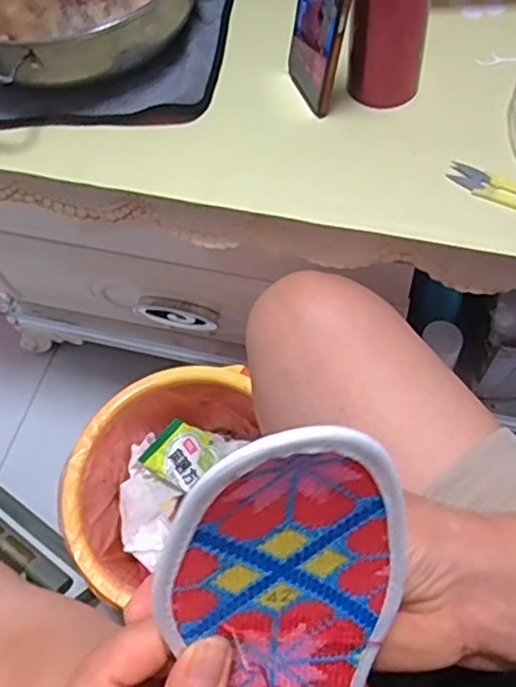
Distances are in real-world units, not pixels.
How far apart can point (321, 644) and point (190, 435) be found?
527 mm

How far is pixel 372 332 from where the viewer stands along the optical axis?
1.573 feet

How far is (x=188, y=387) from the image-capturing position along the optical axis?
2.424ft

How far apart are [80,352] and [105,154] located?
0.534 m

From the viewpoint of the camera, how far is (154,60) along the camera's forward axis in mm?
612

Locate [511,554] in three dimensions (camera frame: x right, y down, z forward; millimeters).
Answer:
(102, 85, 256)

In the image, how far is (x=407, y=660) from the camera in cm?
25.7

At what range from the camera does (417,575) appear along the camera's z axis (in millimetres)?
243

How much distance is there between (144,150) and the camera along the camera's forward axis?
57.5cm

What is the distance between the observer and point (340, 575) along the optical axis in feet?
0.729

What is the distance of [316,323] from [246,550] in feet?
0.975

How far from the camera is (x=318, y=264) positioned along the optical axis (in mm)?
565

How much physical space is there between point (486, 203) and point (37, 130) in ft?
1.374

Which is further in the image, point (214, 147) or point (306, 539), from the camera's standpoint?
point (214, 147)

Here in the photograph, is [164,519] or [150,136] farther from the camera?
[164,519]

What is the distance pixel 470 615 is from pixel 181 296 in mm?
591

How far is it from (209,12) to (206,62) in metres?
0.087

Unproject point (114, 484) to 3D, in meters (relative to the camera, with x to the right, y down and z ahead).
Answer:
(-0.164, 0.161, 0.740)

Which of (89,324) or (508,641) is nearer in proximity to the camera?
(508,641)

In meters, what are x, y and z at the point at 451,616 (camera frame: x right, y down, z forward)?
(0.075, 0.105, 0.248)

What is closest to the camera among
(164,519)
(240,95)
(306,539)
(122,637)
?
(306,539)

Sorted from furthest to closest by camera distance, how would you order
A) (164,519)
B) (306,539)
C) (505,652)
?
(164,519), (505,652), (306,539)

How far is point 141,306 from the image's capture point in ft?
2.632
